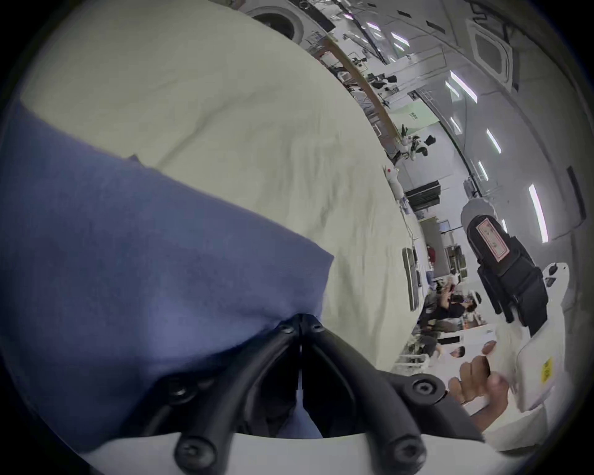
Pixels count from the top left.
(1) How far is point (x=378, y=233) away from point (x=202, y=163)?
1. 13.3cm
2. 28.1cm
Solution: 2. 28.1cm
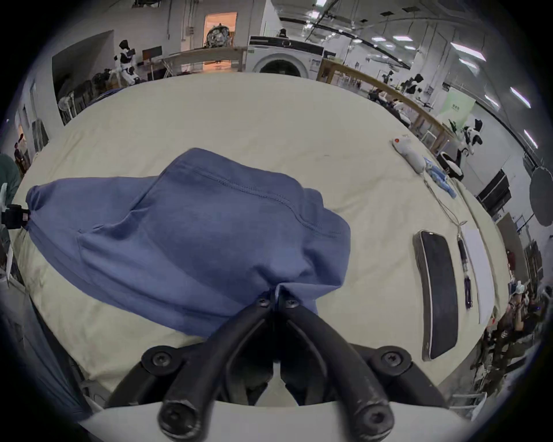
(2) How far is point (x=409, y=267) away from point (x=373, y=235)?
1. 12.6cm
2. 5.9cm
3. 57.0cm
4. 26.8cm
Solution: 2. 5.9cm
